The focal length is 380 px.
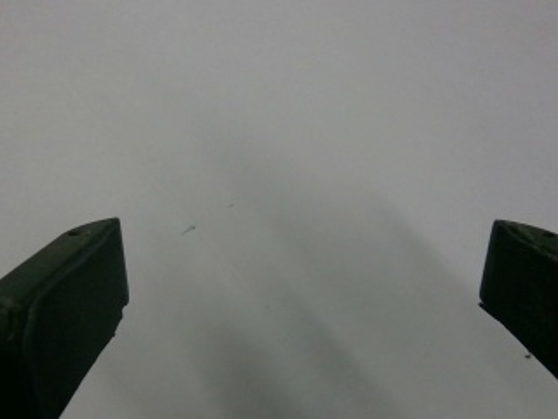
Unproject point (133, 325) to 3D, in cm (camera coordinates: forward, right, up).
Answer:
(13.0, -5.1, -4.0)

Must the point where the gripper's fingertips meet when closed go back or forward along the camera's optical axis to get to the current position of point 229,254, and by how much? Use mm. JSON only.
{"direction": "forward", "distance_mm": 33}

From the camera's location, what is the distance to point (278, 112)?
175mm

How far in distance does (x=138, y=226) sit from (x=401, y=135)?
0.408ft

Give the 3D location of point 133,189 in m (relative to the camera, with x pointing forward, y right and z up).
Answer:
(0.150, -0.058, 0.008)

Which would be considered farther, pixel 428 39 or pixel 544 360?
pixel 428 39

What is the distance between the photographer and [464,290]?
153 millimetres

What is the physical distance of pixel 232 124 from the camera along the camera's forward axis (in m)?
0.17

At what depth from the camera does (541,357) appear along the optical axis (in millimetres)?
76

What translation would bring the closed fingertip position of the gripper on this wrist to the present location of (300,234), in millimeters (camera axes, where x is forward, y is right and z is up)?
(40, 2, -4)

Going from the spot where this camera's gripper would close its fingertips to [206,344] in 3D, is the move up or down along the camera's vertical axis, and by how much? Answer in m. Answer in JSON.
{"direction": "down", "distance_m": 0.041}

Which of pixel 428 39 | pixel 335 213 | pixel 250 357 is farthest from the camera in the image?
pixel 428 39

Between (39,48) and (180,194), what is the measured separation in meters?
0.10

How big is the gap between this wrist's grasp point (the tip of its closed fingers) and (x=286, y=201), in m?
0.05

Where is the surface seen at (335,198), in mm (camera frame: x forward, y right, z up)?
(161, 24, 5)

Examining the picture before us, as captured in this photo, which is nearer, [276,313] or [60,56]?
[276,313]

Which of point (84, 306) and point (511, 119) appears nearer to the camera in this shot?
point (84, 306)

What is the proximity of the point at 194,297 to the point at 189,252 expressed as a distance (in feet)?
0.06

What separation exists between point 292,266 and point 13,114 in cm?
13.3

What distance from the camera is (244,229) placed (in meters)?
0.15

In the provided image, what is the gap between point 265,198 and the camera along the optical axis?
0.16 metres

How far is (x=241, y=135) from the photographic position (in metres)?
0.17

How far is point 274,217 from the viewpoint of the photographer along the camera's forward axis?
6.06 inches

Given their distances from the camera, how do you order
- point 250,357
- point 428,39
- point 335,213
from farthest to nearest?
point 428,39
point 335,213
point 250,357

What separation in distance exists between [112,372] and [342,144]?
5.05 inches

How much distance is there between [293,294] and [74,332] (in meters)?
0.09

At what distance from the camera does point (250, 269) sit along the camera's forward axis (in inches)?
5.67
